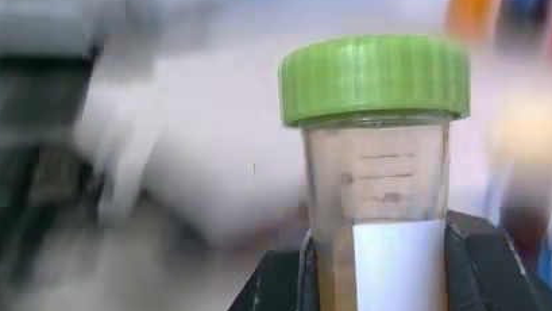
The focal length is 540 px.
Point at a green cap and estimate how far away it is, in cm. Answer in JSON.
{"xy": [373, 72], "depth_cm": 7.7}
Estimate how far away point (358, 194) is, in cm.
8.5
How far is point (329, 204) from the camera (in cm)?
8.8
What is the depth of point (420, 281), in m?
0.088
